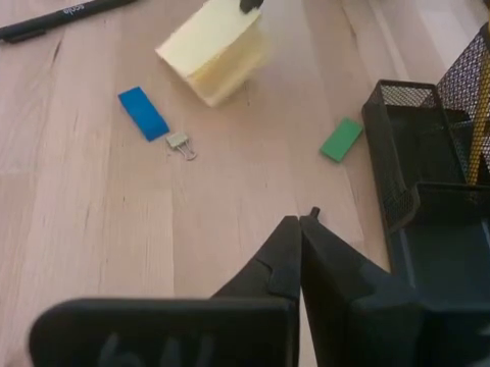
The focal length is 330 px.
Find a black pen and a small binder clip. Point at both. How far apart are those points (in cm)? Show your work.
Black pen: pixel (31, 29), depth ≈ 28.8 cm
Small binder clip: pixel (179, 139), depth ≈ 26.5 cm
Offset in the image plane ≈ 16.9 cm
Depth offset = 28.8 − 26.5 = 2.3 cm
Straight-line distance = √(offset in the image plane² + depth offset²) = √(16.9² + 2.3²) = 17.1 cm
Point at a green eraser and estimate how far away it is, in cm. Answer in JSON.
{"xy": [340, 142], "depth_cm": 28.4}
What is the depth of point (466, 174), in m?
0.251
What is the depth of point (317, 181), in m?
0.269
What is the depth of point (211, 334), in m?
0.035
